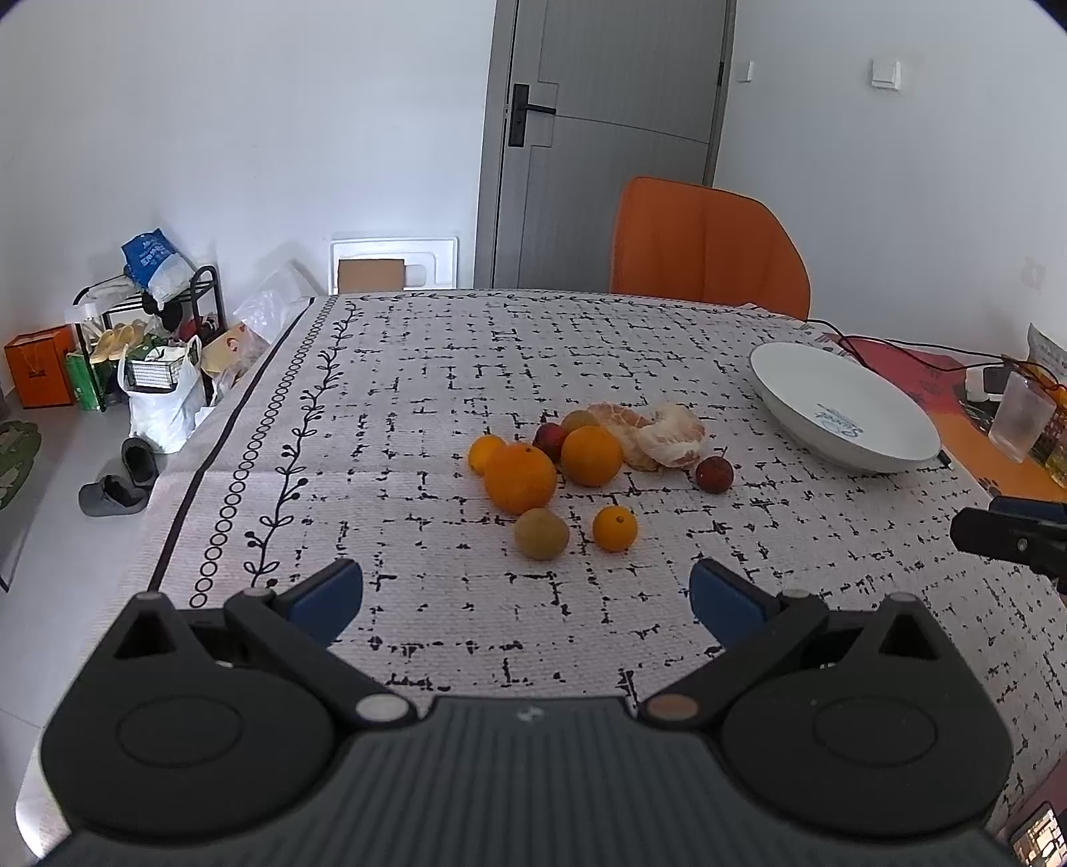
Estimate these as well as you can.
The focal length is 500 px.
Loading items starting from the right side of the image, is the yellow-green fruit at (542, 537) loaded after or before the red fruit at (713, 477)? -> After
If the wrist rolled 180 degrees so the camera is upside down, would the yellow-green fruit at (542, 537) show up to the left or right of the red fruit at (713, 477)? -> Right
